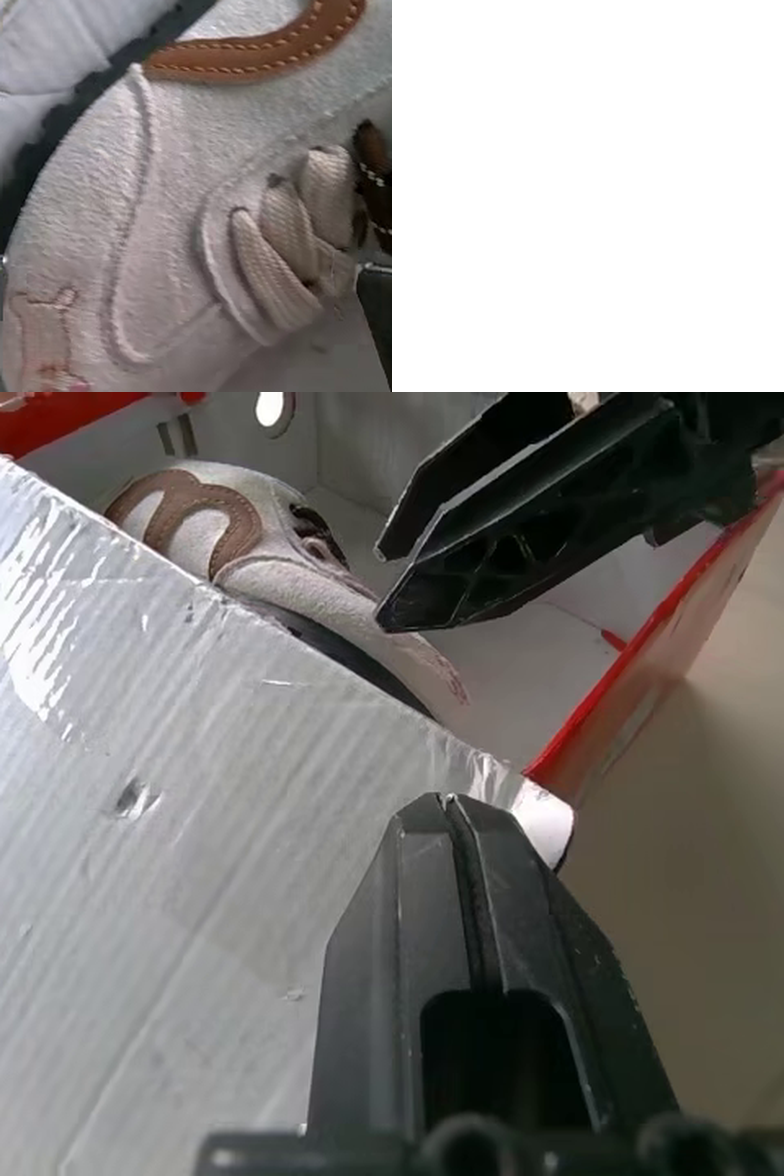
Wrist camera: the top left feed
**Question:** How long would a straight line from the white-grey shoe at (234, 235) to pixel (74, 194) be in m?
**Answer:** 0.033

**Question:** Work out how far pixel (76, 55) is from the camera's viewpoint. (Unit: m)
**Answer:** 0.138

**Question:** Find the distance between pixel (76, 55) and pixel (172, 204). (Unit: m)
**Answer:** 0.047

